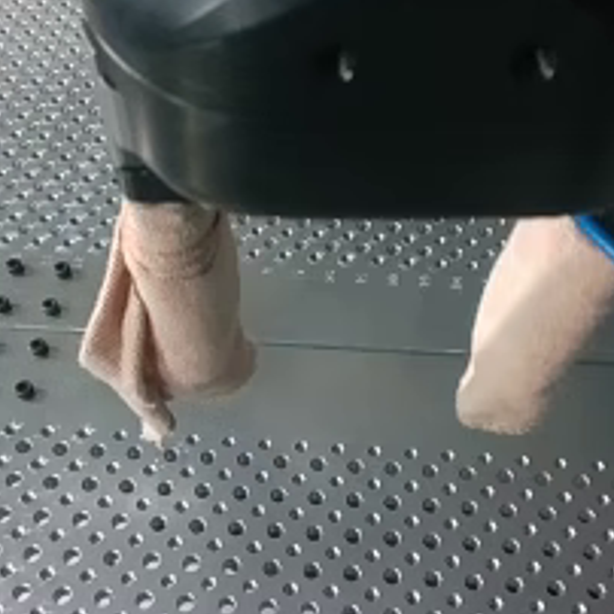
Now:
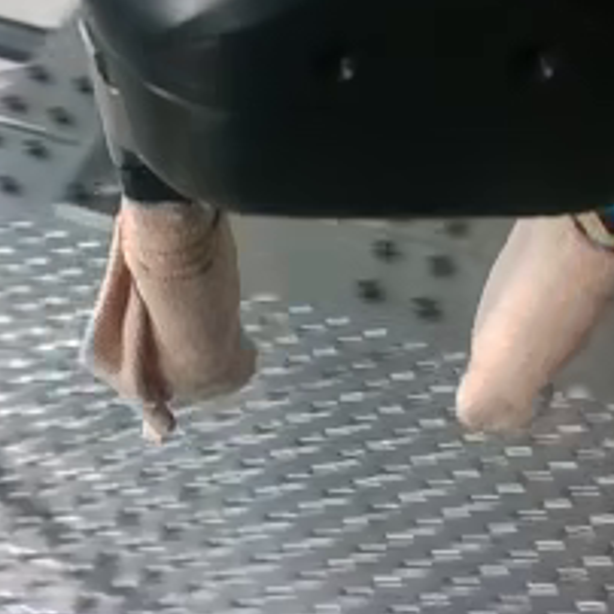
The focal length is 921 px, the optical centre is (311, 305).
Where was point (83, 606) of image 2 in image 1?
out of view
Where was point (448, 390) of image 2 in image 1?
[49, 460]
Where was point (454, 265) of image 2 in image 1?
[51, 345]
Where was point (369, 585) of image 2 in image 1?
out of view
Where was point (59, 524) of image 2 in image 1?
out of view
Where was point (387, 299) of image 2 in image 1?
out of view
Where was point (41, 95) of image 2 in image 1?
out of view
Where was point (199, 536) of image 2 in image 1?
out of view
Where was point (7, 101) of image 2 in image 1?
out of view
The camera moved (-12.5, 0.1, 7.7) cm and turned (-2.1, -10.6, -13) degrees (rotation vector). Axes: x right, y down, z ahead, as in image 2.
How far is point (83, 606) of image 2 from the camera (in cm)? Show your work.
Same point in image 1: out of view, so can't triangulate
Estimated depth ≈ 37.6 cm
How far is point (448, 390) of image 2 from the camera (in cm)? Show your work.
Same point in image 1: (49, 460)
Lens distortion: small
Corrected for the turn = (49, 460) rotated by (2.1, 10.6, 13) degrees = (202, 379)
Parallax in x = 202 − 448 = -246 px
Pixels from centre = 202 − 311 = -109 px
Depth = (focal length × move right − pixels from centre × move ahead) / parallax = (921 × (-12.5) − (-109) × 7.7) / (-246) = (-11512.5 − (-839.3)) / (-246) = -10673.2 / (-246) = 43.4 cm
